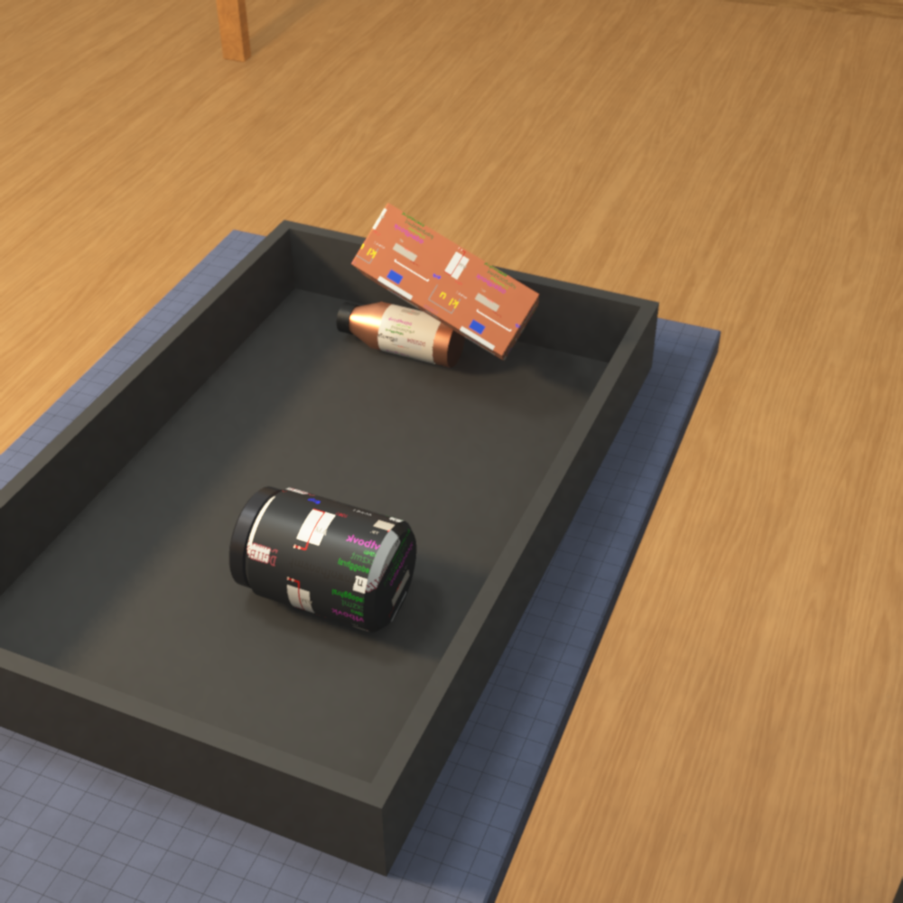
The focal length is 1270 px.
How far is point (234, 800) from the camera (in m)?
0.837
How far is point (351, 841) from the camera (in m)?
0.807
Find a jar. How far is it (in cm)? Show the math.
Location: (323, 556)
Edges: (235, 527), (410, 584)
Apparent span = √((410 − 235)² + (584 − 527)²) = 184 px
True span ≈ 14.0 cm
Depth = focal length × true span / apparent span = 1270 × 14.0 / 184 = 96.6 cm
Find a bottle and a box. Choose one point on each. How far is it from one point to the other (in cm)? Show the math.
Bottle: at (402, 332), depth ≈ 121.7 cm
Box: at (446, 282), depth ≈ 111.1 cm
Offset in the image plane ≈ 5.5 cm
Depth offset = 121.7 − 111.1 = 10.6 cm
Total distance = √(offset in the image plane² + depth offset²) = √(5.5² + 10.6²) = 11.9 cm
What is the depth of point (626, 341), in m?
1.141
